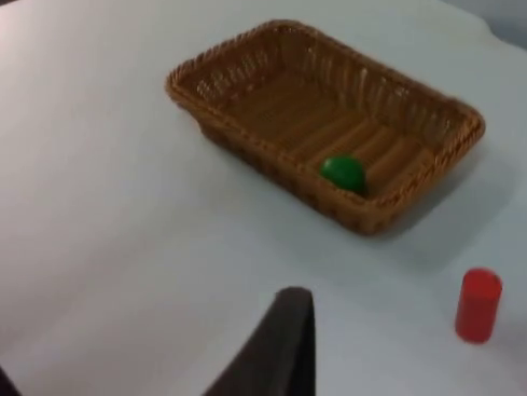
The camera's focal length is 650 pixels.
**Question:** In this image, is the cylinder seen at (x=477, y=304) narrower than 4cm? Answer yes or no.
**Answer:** Yes

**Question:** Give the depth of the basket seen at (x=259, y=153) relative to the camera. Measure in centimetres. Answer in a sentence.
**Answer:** From the lens, the basket seen at (x=259, y=153) is about 59.0cm away.

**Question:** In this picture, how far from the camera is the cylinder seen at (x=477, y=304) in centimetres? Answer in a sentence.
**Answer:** The image puts the cylinder seen at (x=477, y=304) at a depth of 47.8cm.

